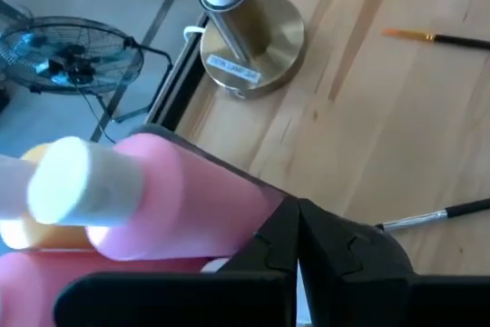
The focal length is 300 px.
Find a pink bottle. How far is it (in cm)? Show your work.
Pixel: (164, 205)
Edges: (121, 259), (176, 147)
Apparent span = √((176 - 121)² + (259 - 147)²) = 125 px
Real span ≈ 4.5 cm
Distance = focal length · real span / apparent span = 300 · 4.5 / 125 = 10.8 cm
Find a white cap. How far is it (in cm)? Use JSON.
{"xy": [85, 185], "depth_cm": 8.2}
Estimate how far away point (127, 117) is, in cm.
156.3
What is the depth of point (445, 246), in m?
0.186
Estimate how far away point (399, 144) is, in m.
0.213
